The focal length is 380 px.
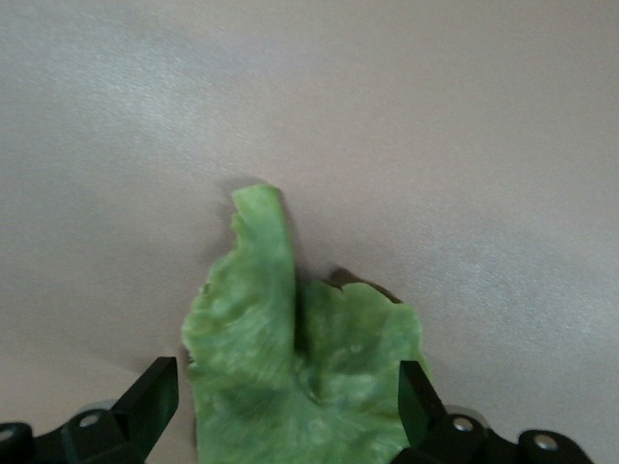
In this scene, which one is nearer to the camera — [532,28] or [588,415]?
[532,28]

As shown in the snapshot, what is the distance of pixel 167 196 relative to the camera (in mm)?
150

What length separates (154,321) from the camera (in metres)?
0.16

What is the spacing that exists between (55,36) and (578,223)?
0.22 meters

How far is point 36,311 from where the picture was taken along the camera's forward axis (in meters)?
0.15

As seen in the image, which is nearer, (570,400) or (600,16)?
(600,16)

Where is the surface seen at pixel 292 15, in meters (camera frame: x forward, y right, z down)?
(0.142, -0.006, -0.082)

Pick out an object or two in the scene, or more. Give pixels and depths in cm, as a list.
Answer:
- leaf (299, 368): 15.6 cm

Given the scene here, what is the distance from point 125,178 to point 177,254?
3.6 cm

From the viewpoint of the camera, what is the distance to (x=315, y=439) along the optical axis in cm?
16.0

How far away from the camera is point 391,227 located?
0.508ft

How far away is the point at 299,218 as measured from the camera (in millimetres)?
153

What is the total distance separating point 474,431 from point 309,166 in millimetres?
105

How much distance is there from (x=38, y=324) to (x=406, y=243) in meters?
0.16

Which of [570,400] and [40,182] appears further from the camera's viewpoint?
[570,400]

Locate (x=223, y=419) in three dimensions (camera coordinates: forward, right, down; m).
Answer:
(0.155, -0.036, 0.078)

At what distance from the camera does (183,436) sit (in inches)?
6.50

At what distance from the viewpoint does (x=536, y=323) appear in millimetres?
163
